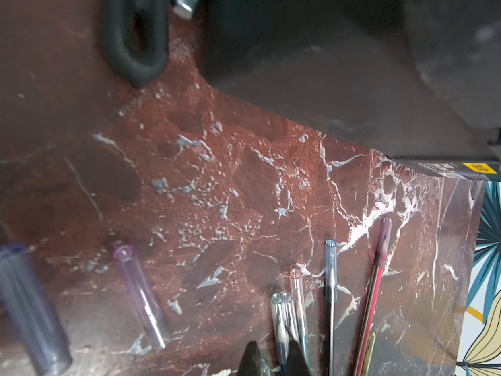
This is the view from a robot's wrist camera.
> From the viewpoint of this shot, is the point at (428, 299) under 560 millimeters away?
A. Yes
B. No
A. Yes
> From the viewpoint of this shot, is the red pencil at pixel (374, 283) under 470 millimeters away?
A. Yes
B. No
A. Yes
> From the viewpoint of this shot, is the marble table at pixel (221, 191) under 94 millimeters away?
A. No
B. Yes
A. No
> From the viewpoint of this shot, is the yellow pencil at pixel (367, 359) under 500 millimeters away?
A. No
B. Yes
B. Yes
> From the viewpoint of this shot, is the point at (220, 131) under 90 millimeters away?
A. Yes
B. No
B. No
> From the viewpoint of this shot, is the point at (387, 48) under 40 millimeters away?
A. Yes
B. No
B. No
